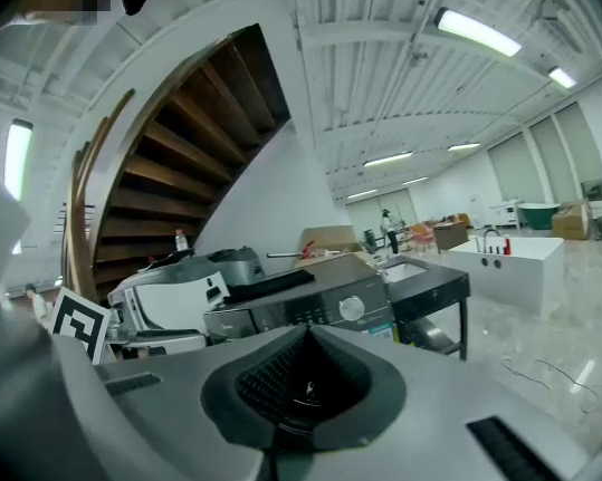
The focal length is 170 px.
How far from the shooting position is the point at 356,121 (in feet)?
8.212

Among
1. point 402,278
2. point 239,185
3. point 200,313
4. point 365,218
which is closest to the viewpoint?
point 200,313

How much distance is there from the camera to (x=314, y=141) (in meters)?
2.523

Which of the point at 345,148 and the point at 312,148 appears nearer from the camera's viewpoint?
the point at 312,148

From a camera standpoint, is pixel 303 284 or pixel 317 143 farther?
pixel 317 143

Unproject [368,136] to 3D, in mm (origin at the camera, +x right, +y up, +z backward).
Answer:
(1334, 2091, -2952)

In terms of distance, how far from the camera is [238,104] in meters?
1.357

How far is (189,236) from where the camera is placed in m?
2.033

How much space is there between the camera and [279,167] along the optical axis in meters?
2.123

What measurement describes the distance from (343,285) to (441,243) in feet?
17.196

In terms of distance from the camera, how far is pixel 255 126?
184.1 centimetres

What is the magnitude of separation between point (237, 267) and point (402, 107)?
3.495m

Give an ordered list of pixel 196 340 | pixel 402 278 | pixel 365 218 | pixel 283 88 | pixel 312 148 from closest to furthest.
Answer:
pixel 196 340 < pixel 402 278 < pixel 283 88 < pixel 312 148 < pixel 365 218

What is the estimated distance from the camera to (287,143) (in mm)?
2122

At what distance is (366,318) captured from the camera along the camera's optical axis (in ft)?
1.454

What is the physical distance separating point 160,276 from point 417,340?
67.10 inches

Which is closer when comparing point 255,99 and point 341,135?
point 255,99

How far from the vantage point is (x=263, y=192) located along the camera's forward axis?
2.111m

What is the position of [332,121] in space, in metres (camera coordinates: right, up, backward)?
(0.504, 1.968, -2.423)

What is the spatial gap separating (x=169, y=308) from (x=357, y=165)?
507.4 cm

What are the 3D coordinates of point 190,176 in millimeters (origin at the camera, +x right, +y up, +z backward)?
(-1180, 678, -1569)

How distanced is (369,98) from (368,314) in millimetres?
2876

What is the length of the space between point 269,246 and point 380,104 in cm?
276.8
